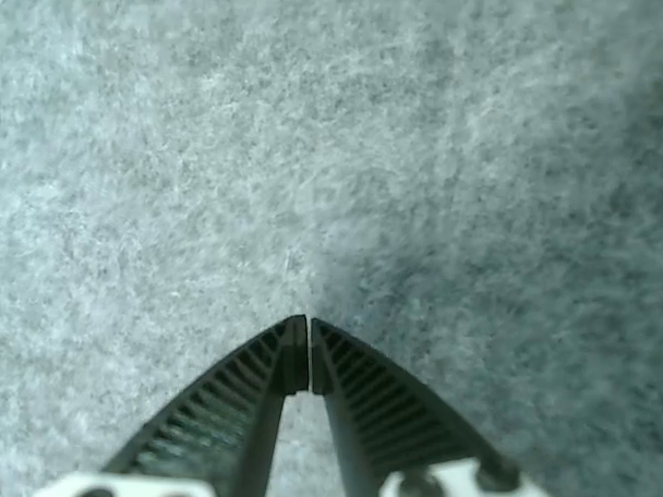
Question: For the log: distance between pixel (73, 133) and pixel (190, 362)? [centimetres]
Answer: 7.8 centimetres.

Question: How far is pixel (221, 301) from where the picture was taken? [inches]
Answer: 5.5 inches.

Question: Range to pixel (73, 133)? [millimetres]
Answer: 151 millimetres.

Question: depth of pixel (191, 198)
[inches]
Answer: 5.5 inches.

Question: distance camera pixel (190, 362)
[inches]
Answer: 5.7 inches.

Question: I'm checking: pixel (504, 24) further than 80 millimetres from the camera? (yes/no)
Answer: Yes.

